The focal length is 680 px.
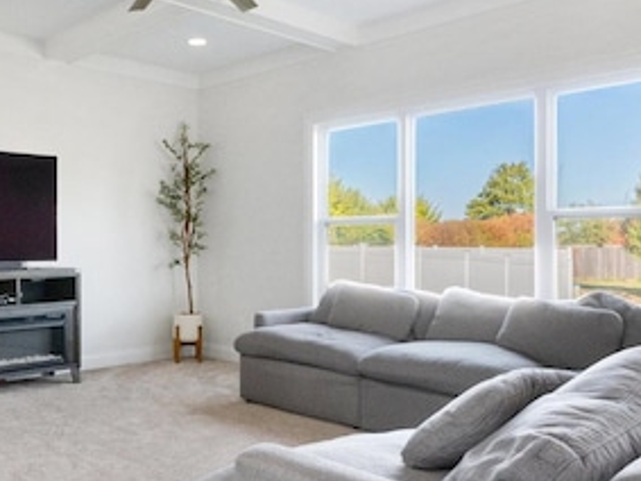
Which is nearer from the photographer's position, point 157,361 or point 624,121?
point 624,121

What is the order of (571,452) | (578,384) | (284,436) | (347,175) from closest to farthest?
(571,452) < (578,384) < (284,436) < (347,175)

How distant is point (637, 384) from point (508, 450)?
0.40 meters

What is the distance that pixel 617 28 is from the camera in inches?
168

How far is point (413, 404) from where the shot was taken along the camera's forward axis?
12.7ft

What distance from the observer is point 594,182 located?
446 cm

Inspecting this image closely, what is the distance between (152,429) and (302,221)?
8.06ft

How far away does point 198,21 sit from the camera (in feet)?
16.5

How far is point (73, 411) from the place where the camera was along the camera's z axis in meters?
4.23

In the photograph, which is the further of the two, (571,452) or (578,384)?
(578,384)

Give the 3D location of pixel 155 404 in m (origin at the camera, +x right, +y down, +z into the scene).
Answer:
(-1.13, 1.11, 4.49)

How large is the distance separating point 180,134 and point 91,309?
1.90m

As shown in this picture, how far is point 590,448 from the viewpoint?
4.32 feet

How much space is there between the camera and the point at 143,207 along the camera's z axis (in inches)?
244

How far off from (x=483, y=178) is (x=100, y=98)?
3.31 meters

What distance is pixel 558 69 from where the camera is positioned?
448 centimetres

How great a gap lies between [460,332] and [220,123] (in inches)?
125

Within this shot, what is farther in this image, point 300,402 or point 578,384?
point 300,402

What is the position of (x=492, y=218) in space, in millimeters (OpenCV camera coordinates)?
(1136, -146, 4852)

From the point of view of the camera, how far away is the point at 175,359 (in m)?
6.12

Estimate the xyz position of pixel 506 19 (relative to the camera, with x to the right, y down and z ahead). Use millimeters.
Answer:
(1179, -1445, 4688)

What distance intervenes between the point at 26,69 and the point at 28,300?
190cm

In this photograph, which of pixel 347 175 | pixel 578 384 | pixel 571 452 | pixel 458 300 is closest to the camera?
pixel 571 452
